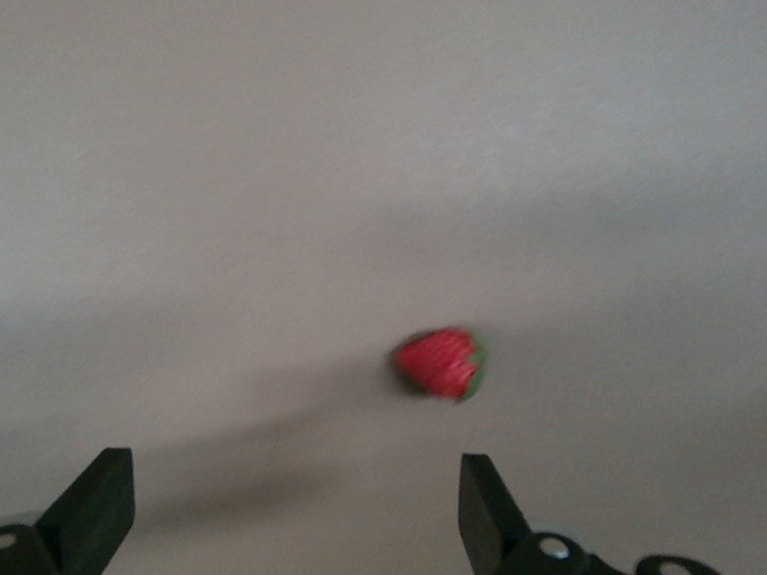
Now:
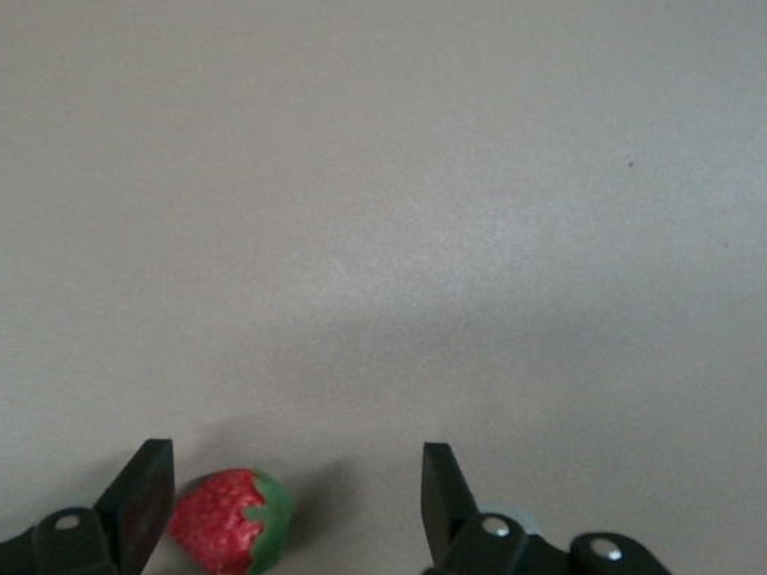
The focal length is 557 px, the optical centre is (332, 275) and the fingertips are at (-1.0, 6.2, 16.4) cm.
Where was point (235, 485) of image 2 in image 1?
[456, 341]
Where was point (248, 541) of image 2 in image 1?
[466, 377]
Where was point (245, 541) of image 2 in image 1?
[464, 377]
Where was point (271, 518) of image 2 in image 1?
[479, 364]
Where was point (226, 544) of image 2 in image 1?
[451, 378]
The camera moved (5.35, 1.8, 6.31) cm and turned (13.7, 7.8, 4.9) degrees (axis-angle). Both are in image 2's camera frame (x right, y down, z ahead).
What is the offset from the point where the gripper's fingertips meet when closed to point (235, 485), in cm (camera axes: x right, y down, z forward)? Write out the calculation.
In image 1: (456, 341)
Lens distortion: small
Corrected for the turn = (456, 341) rotated by (-13.7, -7.8, -4.9) degrees = (394, 471)
Shift in x = 394 − 235 = 159 px
Pixels from centre = 394 − 332 = 62 px
Depth = (focal length × move right − pixels from centre × move ahead) ÷ shift = (557 × 5.35 − 62 × 6.31) ÷ 159 = (2979.95 − 391.22) ÷ 159 = 2588.73 ÷ 159 = 16.3 cm
Right of the camera = (x − centre x) × depth ÷ focal length = (235 − 332) × 16.3 ÷ 557 = -2.8 cm
Down from the camera = (y − centre y) × depth ÷ focal length = (485 − 275) × 16.3 ÷ 557 = 6.1 cm
Offset = (right, down, depth) − fingertips = (-2.8, 6.1, 16.3) − (-1.0, 6.2, 16.4) = (-1.8, -0.1, -0.1) cm
Between the fingers? yes
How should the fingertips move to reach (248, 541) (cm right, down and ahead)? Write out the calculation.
In image 1: (466, 377)
Lens distortion: small
Corrected for the turn = (466, 377) rotated by (-13.7, -7.8, -4.9) degrees = (409, 510)
Shift in x = 409 − 248 = 161 px
Pixels from centre = 409 − 332 = 77 px
Depth = (focal length × move right − pixels from centre × move ahead) ÷ shift = (557 × 5.35 − 77 × 6.31) ÷ 161 = (2979.95 − 485.87) ÷ 161 = 2494.08 ÷ 161 = 15.5 cm
Right of the camera = (x − centre x) × depth ÷ focal length = (248 − 332) × 15.5 ÷ 557 = -2.3 cm
Down from the camera = (y − centre y) × depth ÷ focal length = (541 − 275) × 15.5 ÷ 557 = 7.4 cm
Offset = (right, down, depth) − fingertips = (-2.3, 7.4, 15.5) − (-1.0, 6.2, 16.4) = (-1.3, 1.2, -0.9) cm
Between the fingers? maybe
